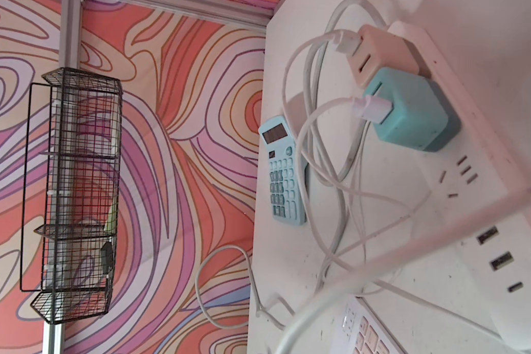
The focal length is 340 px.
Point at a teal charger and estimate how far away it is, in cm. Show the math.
Position in the image: (420, 124)
Edge pixels: (403, 145), (421, 76)
Apparent span = √((421 − 403)² + (145 − 76)²) = 71 px
Actual span ≈ 4.3 cm
Distance from the camera = focal length × actual span ÷ apparent span = 340 × 4.3 ÷ 71 = 20.6 cm
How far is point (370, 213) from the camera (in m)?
0.330
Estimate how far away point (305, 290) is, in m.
0.457
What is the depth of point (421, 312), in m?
0.260
